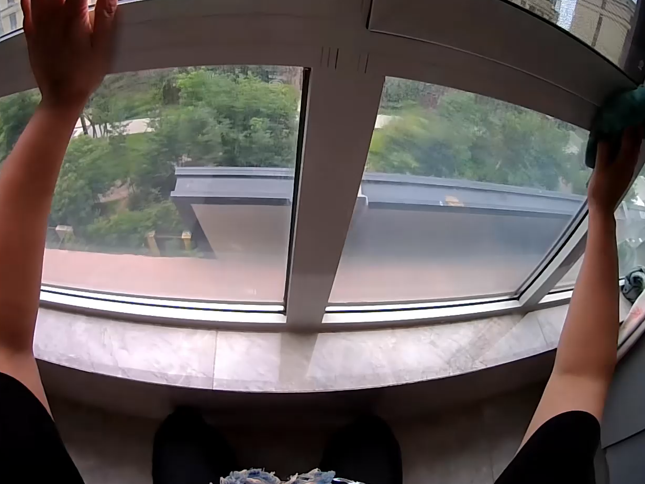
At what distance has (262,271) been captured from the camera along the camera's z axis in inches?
25.64

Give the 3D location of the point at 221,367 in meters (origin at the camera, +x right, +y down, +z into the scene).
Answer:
(-0.184, 0.238, 0.550)

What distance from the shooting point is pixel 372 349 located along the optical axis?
0.62 m

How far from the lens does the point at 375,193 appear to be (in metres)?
0.70

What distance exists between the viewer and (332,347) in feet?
2.01

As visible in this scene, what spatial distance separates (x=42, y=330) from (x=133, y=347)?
0.24 metres

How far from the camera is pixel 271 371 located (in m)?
0.56

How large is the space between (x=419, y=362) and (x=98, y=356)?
65.3cm

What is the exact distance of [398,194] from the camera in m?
0.71

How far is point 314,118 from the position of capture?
299 mm

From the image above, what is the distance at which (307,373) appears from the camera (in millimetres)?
571

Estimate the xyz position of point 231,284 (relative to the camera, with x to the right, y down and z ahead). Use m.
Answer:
(-0.180, 0.086, 0.621)

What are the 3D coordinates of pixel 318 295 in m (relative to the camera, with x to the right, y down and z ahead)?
(-0.006, 0.091, 0.543)

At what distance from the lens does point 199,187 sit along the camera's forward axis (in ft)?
2.18

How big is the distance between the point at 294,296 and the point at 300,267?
0.278 ft
